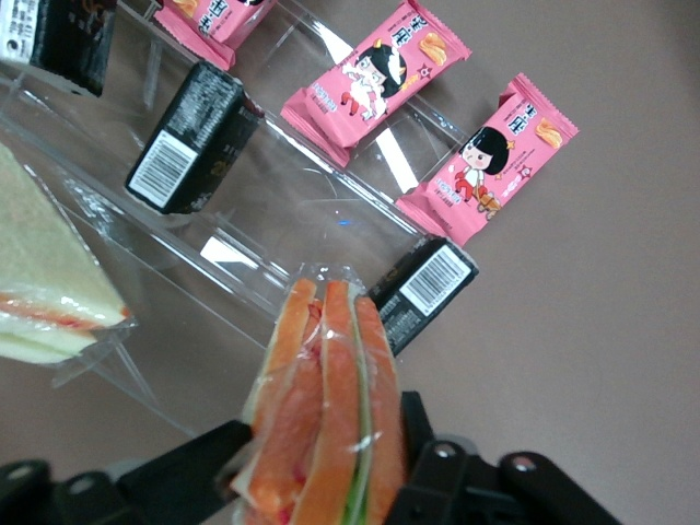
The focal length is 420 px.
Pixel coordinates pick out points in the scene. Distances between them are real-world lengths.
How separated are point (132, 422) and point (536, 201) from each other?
393 millimetres

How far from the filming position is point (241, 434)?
4.80 inches

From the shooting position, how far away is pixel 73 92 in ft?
0.78

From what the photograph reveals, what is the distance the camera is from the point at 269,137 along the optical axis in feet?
1.11

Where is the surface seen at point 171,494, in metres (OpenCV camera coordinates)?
(-0.037, 0.047, 0.085)

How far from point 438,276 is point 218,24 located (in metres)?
0.21

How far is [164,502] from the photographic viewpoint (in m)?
0.08

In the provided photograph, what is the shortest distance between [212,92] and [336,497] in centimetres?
18.0

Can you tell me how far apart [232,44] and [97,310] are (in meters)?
0.20

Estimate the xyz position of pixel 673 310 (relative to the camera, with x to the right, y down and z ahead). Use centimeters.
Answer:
(27.8, 4.1, 36.4)

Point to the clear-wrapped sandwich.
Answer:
[325, 394]

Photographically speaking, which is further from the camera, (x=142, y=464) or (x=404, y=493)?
(x=142, y=464)

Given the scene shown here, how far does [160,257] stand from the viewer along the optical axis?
347 mm

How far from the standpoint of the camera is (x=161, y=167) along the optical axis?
0.20 m

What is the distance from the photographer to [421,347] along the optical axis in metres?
0.36

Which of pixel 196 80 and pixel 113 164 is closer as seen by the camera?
pixel 196 80

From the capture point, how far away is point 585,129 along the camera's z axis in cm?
34.7

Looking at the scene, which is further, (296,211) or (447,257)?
(296,211)
